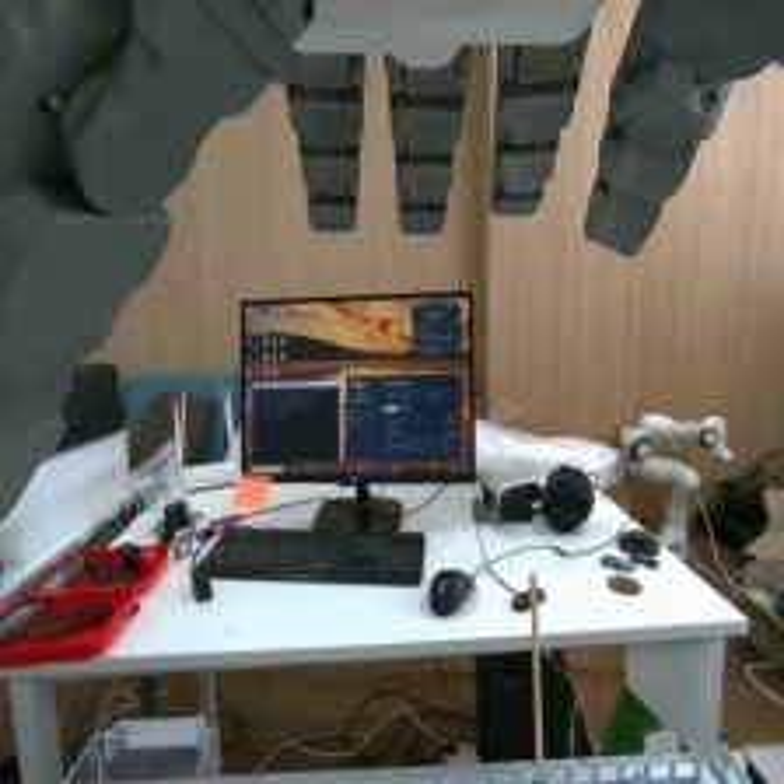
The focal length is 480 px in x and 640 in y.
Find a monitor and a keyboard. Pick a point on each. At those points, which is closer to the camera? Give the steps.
Monitor: at (344, 390), depth ≈ 106.3 cm
Keyboard: at (239, 554), depth ≈ 93.7 cm
Comparison: 93.7 < 106.3
Closer to the camera: keyboard
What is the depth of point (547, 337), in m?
2.481
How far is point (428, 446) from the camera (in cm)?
104.3
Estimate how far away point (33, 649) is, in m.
0.687
